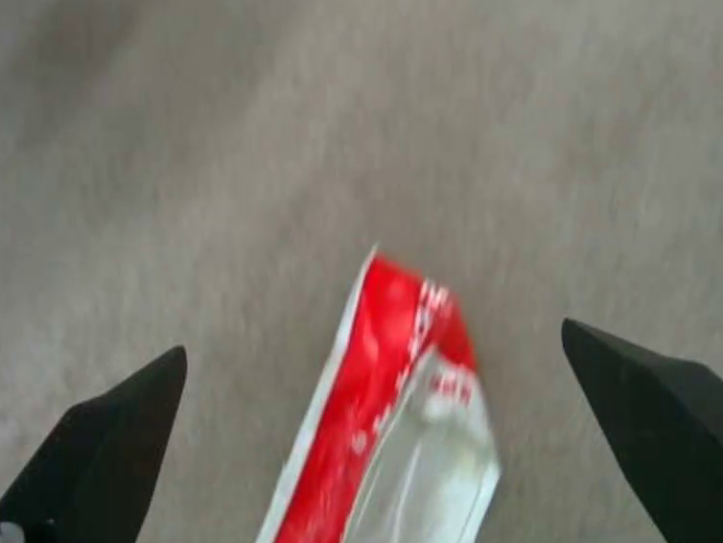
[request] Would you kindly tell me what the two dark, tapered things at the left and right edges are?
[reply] They appear to be the fingers of the gripper.
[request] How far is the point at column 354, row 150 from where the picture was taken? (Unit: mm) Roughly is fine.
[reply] 302 mm
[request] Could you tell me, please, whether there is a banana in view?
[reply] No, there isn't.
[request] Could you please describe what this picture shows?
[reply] A shiny red, white and silvery packet lies on a plain grey-brown surface, between the two dark fingers of a gripper.
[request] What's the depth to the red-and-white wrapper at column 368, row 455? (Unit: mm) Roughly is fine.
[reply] 221 mm
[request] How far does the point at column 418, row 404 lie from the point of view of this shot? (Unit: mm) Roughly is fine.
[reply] 224 mm
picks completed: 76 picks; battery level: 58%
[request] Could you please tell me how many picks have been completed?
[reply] So far, 76 picks have been completed.
